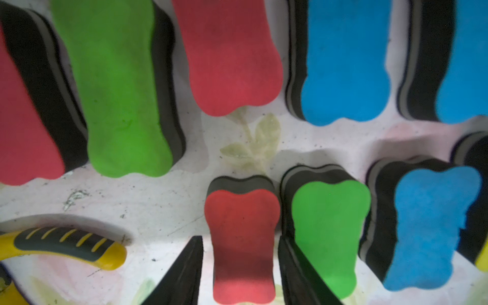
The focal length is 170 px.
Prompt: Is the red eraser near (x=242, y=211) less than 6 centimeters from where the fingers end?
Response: yes

